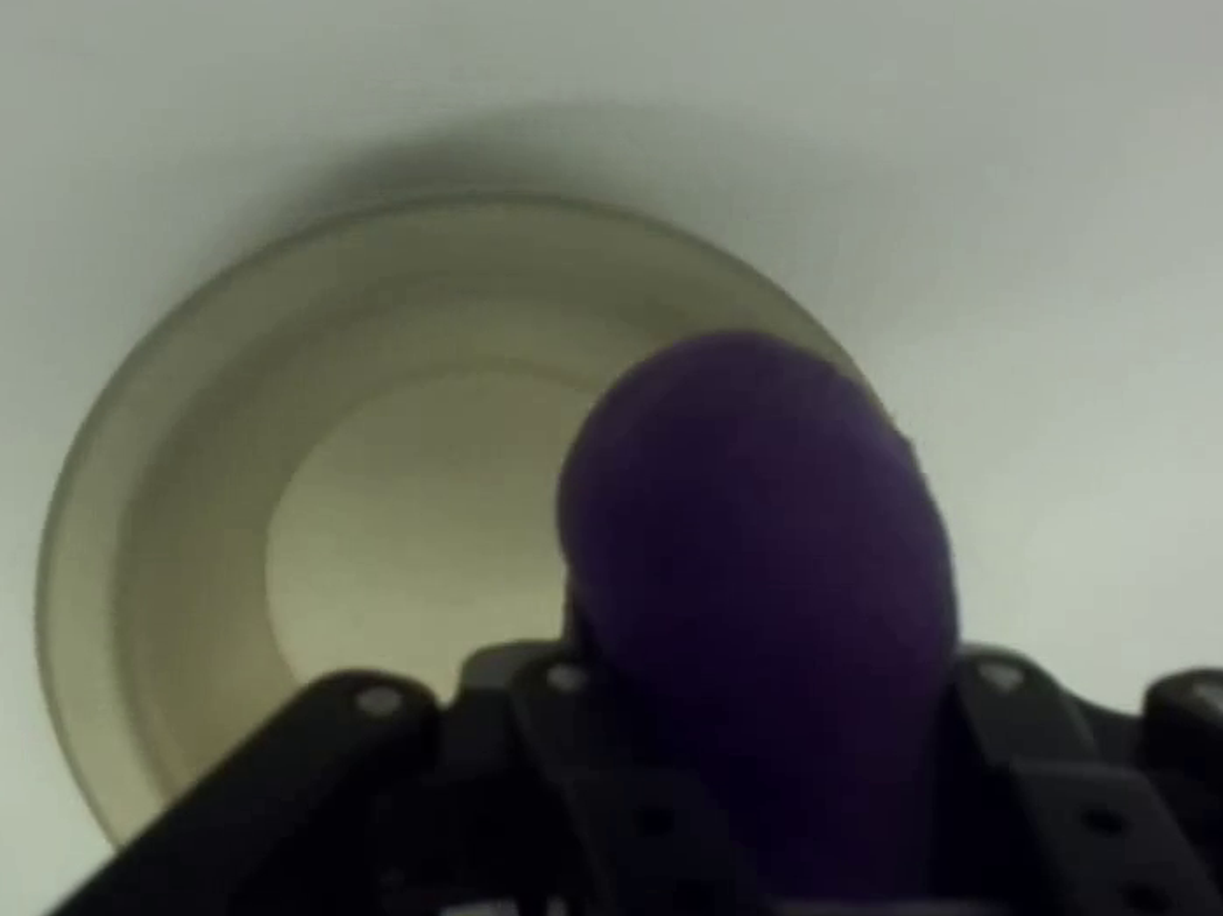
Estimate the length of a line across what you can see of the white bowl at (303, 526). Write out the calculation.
Physical size ≈ 13.9 cm
Edge pixels: (41, 656), (728, 256)
Apparent size = √((728 - 41)² + (656 - 256)²) = 795 px
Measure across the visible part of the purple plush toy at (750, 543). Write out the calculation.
Physical size ≈ 5.6 cm
Edge pixels: (629, 374), (927, 789)
Apparent size = √((927 - 629)² + (789 - 374)²) = 511 px
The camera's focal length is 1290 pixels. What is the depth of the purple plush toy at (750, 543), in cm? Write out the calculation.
Distance = focal length × physical size / apparent size = 1290 × 5.6 / 511 = 14.1 cm
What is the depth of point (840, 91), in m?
0.23
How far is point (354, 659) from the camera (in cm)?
26.2
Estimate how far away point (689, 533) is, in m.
0.14
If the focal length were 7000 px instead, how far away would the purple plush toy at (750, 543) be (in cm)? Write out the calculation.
Distance = focal length × physical size / apparent size = 7000 × 5.6 / 511 = 76.7 cm
